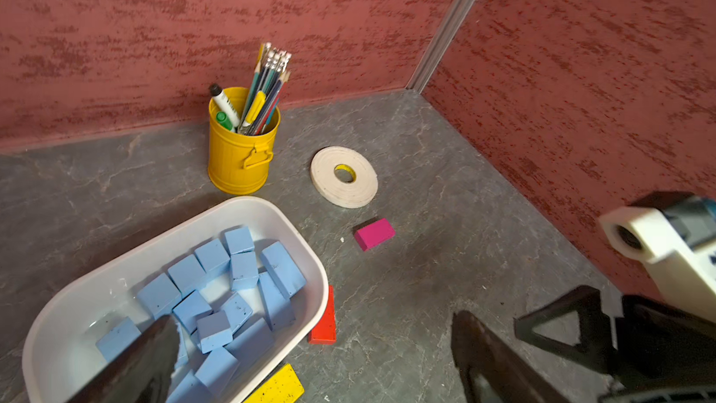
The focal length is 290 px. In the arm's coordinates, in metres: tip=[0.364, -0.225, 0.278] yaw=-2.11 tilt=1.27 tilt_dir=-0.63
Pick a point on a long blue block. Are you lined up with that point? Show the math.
Long blue block: at (218, 368)
Going straight down, the gripper lands: below the picture
Error right in the picture ≈ -0.030 m
Error up in the picture ≈ 0.036 m
Picture right, in the arm's axes = (cos(yaw), sin(yaw)) = (cos(-2.11), sin(-2.11)) = (-0.513, -0.858)
Picture up, in the arm's axes = (-sin(yaw), cos(yaw)) = (0.858, -0.513)
Move = error right × picture right + error up × picture up = -0.030 × (-0.513, -0.858) + 0.036 × (0.858, -0.513) = (0.046, 0.007) m
New position = tip + move = (0.364, -0.225) + (0.046, 0.007) = (0.410, -0.218) m
Length of the move = √(0.046² + 0.007²) = 0.047 m
Lined up (within 0.02 m)? 0.047 ≥ 0.02, so no
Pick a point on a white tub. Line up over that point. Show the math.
White tub: at (61, 356)
Going straight down, the gripper lands: below the picture
Error right in the picture ≈ -0.166 m
Error up in the picture ≈ 0.039 m
Picture right, in the arm's axes = (cos(yaw), sin(yaw)) = (cos(-2.11), sin(-2.11)) = (-0.513, -0.858)
Picture up, in the arm's axes = (-sin(yaw), cos(yaw)) = (0.858, -0.513)
Move = error right × picture right + error up × picture up = -0.166 × (-0.513, -0.858) + 0.039 × (0.858, -0.513) = (0.119, 0.122) m
New position = tip + move = (0.364, -0.225) + (0.119, 0.122) = (0.483, -0.103) m
Length of the move = √(0.119² + 0.122²) = 0.170 m
Lined up already (within 0.02 m)? 0.170 ≥ 0.02, so no
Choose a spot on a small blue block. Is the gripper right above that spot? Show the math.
Small blue block: at (113, 343)
Going straight down, the gripper lands: below the picture
Error right in the picture ≈ -0.125 m
Error up in the picture ≈ 0.049 m
Picture right, in the arm's axes = (cos(yaw), sin(yaw)) = (cos(-2.11), sin(-2.11)) = (-0.513, -0.858)
Picture up, in the arm's axes = (-sin(yaw), cos(yaw)) = (0.858, -0.513)
Move = error right × picture right + error up × picture up = -0.125 × (-0.513, -0.858) + 0.049 × (0.858, -0.513) = (0.106, 0.082) m
New position = tip + move = (0.364, -0.225) + (0.106, 0.082) = (0.470, -0.143) m
Length of the move = √(0.106² + 0.082²) = 0.134 m
Lined up (within 0.02 m)? 0.134 ≥ 0.02, so no
